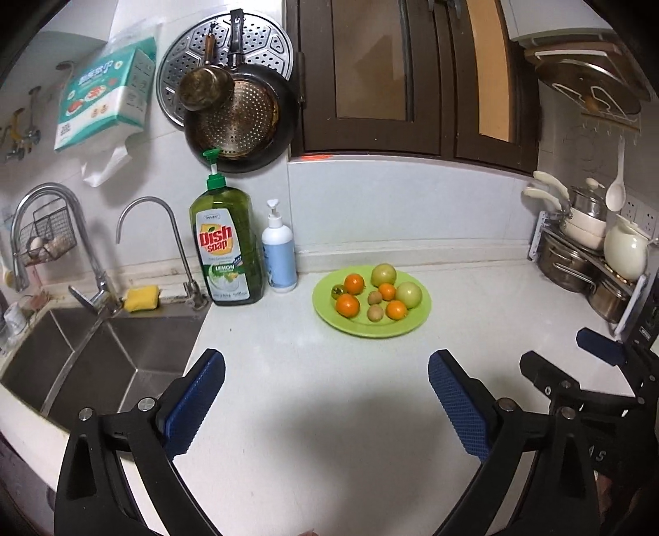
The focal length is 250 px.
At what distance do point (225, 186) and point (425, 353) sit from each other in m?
0.43

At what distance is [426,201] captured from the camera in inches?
21.09

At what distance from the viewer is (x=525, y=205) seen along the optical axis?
551mm

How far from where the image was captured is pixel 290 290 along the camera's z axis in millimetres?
520

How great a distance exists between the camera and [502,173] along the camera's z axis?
516 millimetres

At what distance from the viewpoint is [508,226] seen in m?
0.58

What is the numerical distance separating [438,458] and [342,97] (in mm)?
679

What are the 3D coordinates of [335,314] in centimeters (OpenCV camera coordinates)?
(1.4, 5.9, 43.2)

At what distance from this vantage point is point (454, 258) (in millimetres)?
604

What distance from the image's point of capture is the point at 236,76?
323mm

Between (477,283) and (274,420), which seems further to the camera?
(477,283)

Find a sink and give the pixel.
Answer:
[82, 363]

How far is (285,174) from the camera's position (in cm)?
48.0

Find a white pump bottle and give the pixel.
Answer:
(279,256)

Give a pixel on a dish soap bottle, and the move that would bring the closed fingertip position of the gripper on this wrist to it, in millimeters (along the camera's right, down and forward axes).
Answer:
(225, 247), offset (-174, -91, 280)

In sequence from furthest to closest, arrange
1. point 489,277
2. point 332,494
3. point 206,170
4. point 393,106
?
point 489,277
point 393,106
point 206,170
point 332,494

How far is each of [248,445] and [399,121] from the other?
2.225ft

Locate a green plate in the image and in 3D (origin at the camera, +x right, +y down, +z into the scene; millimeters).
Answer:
(418,317), at (158, 64, 412)

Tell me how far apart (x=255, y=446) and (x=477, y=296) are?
1.651 ft

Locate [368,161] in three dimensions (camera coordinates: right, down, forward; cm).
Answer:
(8.8, -24.5, 48.1)

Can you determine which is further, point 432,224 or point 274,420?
point 432,224
